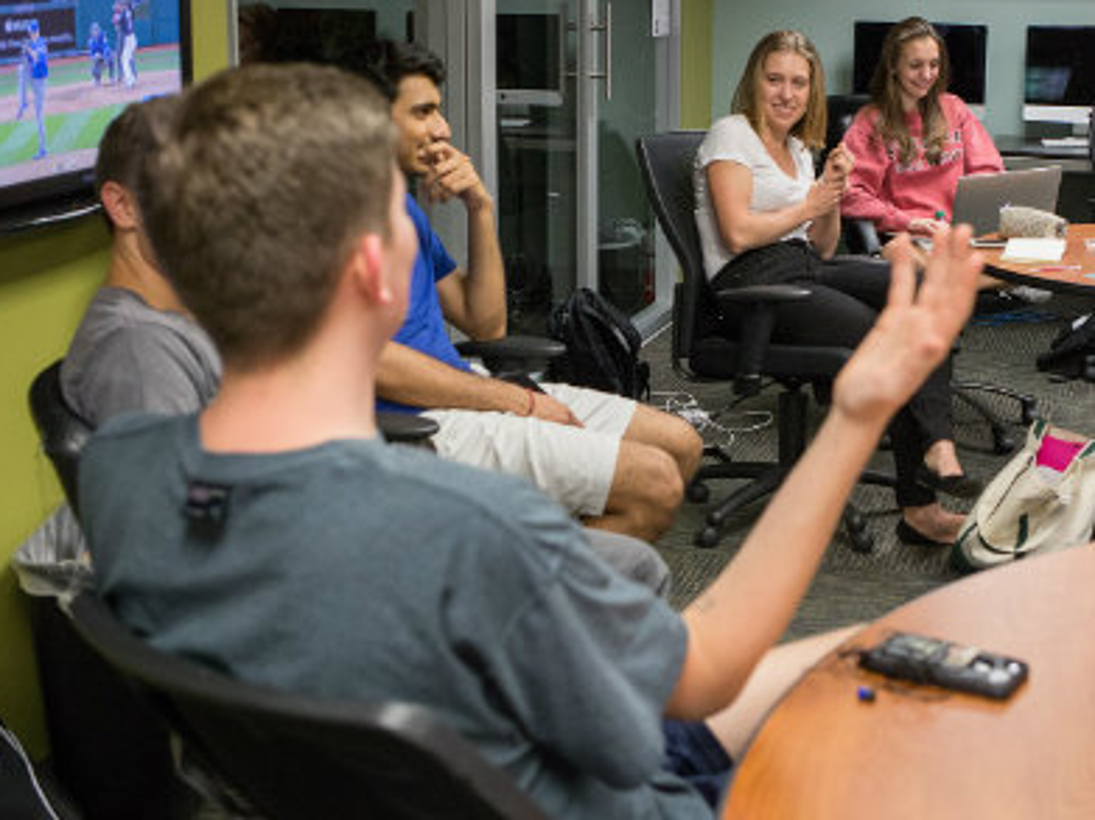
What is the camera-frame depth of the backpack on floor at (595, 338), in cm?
407.4
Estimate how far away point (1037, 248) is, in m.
3.945
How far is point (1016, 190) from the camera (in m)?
4.414
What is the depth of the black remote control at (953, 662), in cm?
148.3
